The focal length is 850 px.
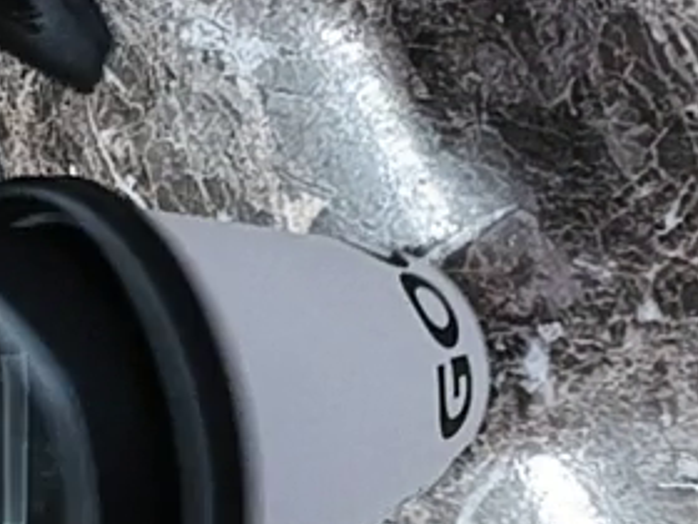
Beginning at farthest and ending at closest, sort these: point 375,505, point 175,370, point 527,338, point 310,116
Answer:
point 310,116, point 527,338, point 375,505, point 175,370

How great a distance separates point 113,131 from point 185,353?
19.2 centimetres

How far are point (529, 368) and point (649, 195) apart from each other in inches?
1.96

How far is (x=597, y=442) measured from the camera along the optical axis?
19.0 centimetres

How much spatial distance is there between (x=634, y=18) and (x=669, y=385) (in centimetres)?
8.3

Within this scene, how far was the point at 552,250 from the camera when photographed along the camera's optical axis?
0.20m

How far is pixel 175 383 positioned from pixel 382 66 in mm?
135

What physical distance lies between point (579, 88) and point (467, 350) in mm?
66

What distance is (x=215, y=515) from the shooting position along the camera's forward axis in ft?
0.35

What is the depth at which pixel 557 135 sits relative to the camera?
0.20m

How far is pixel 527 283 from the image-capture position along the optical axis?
20.1 centimetres

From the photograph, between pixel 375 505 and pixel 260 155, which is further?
pixel 260 155

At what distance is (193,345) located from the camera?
0.11m

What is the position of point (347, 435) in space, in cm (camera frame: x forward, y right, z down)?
(13.9, 0.0, 2.8)

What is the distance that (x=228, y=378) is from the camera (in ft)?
0.37

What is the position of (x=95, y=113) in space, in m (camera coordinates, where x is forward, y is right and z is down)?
(0.291, -0.090, -0.053)

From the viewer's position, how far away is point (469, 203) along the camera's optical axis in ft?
0.69

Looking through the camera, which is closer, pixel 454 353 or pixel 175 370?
pixel 175 370

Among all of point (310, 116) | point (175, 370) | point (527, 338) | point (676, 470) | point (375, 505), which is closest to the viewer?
point (175, 370)

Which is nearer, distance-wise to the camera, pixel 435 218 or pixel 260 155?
pixel 435 218

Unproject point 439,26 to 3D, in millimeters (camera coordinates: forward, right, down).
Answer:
(213, 23, -60)

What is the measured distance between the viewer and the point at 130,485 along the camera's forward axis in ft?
0.35

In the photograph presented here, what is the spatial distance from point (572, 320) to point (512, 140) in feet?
0.15
